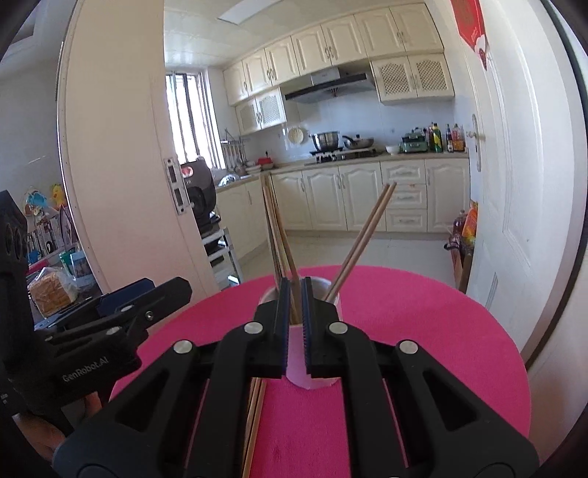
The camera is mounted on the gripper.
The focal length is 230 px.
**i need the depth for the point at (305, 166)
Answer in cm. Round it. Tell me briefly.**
The range from the camera to the point at (305, 166) is 224 centimetres.

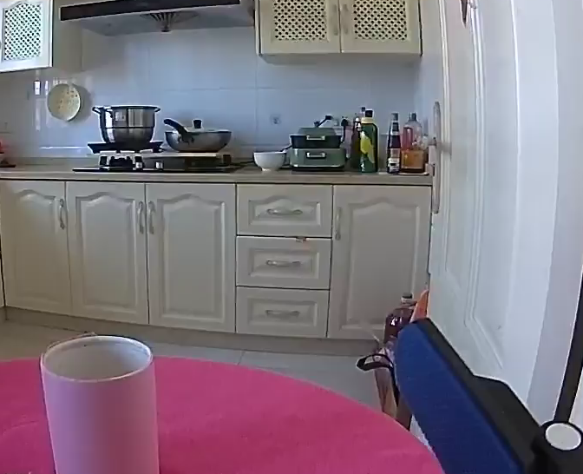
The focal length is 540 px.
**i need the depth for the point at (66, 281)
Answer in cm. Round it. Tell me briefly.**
The range from the camera to the point at (66, 281) is 241 centimetres.

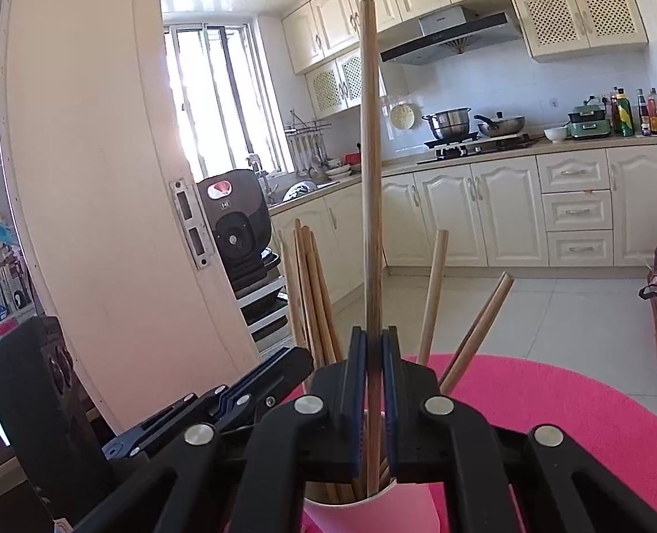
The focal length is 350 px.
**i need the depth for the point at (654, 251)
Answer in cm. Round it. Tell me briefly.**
The range from the camera to the point at (654, 251) is 126 centimetres.

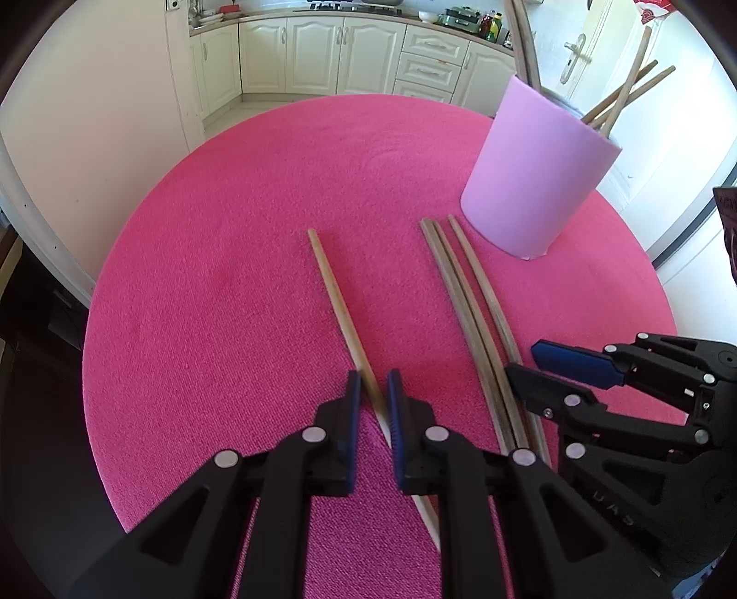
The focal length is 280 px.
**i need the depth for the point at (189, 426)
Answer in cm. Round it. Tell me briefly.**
The range from the camera to the point at (189, 426) is 10 centimetres.

